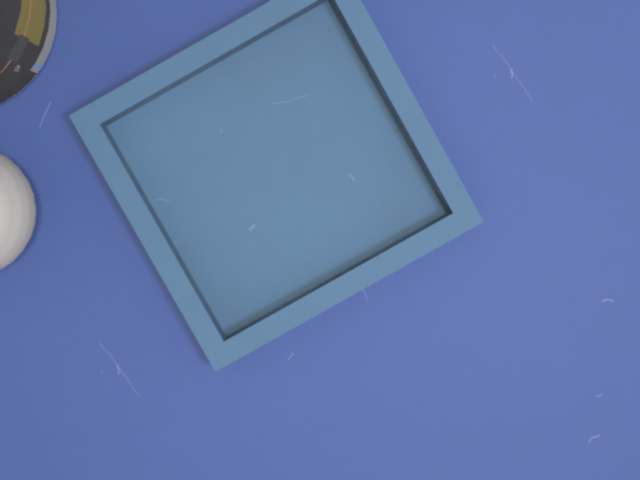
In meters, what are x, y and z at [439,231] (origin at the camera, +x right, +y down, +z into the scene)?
(0.039, -0.003, 0.320)

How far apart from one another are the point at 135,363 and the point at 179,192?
6.1 centimetres

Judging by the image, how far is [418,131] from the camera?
318 millimetres

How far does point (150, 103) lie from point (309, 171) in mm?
58

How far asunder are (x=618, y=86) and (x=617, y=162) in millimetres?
26

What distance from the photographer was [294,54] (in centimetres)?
32.7

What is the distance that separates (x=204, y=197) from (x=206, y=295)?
0.033 m

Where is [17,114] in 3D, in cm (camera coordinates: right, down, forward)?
(-10.2, -4.3, 33.1)

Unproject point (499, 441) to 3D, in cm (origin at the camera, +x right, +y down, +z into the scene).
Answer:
(6.2, 6.9, 33.6)

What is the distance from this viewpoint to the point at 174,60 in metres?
0.317

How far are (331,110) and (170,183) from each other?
0.195 feet

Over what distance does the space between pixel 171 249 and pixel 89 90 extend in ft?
0.203

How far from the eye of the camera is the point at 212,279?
0.331 metres

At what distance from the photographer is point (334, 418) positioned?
1.103ft

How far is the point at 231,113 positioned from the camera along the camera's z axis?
1.076ft

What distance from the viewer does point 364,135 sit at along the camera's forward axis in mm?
328

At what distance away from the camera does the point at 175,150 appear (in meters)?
0.329

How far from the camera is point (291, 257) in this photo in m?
0.330
